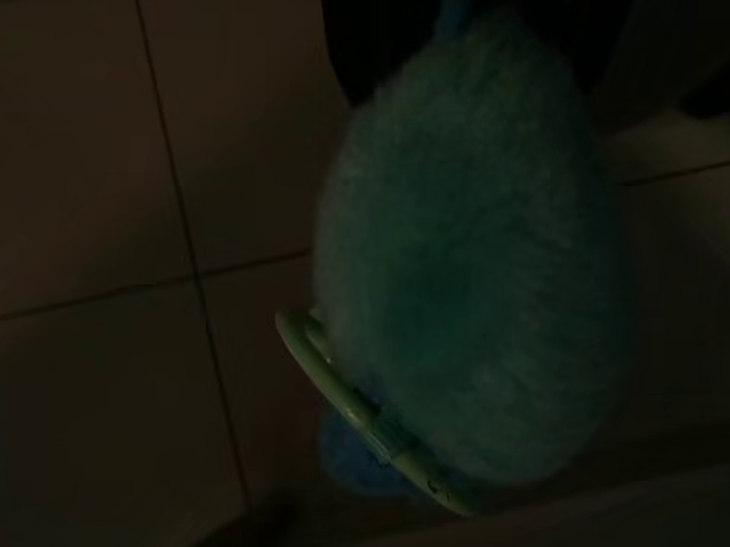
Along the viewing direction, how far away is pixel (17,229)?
0.631 metres

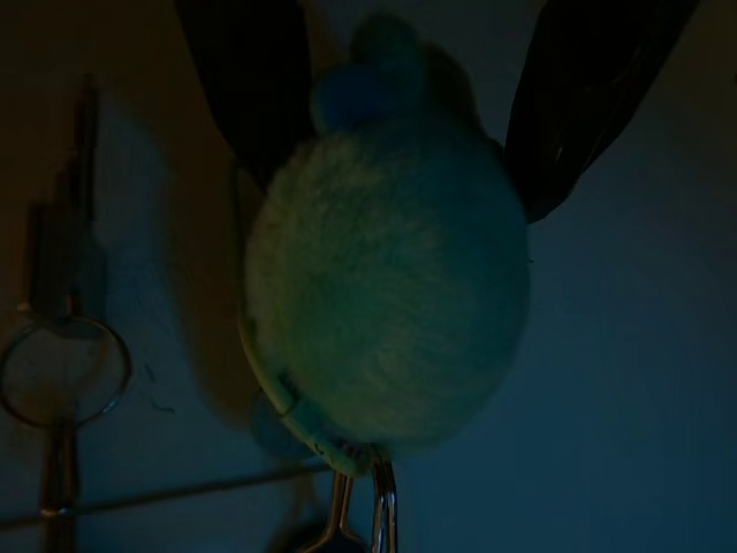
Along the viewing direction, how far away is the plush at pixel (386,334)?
0.065 metres

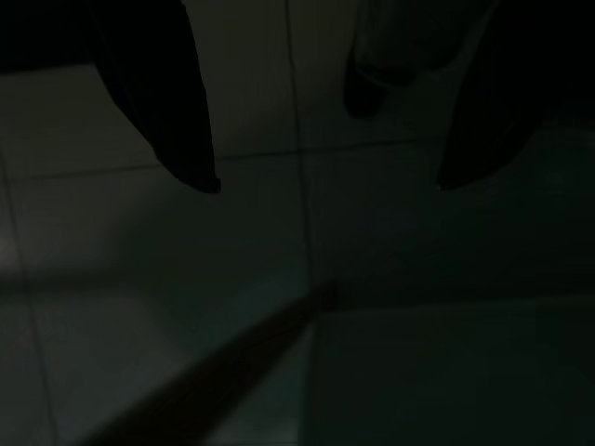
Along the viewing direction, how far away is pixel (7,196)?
0.763 metres

